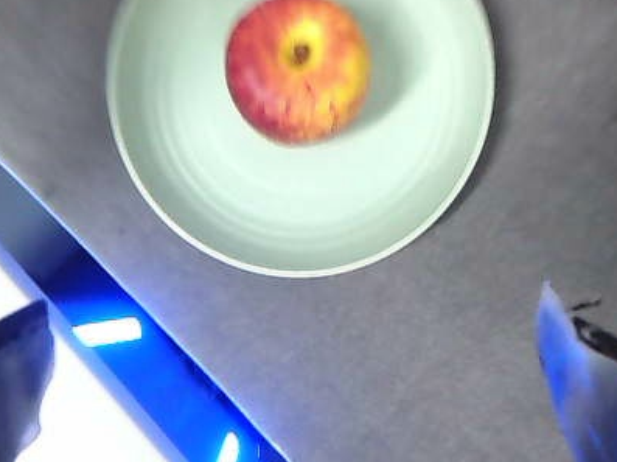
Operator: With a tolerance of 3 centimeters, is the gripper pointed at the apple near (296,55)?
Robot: yes
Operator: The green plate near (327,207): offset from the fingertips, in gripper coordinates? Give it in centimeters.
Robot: right by 1.4 centimeters, down by 7.5 centimeters and forward by 23.2 centimeters
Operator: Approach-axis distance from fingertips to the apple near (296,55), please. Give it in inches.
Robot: approx. 8.1 inches
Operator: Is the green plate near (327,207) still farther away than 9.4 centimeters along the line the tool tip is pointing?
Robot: yes
